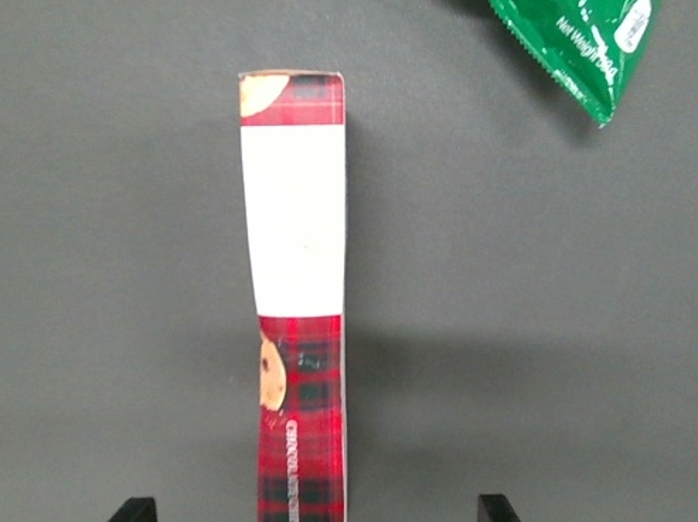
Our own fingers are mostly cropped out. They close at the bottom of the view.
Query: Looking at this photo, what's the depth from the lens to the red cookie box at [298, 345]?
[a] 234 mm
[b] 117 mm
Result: a
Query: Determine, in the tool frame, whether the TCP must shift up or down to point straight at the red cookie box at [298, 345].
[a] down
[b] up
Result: b
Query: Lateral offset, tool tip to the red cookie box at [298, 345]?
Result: 11 mm to the left
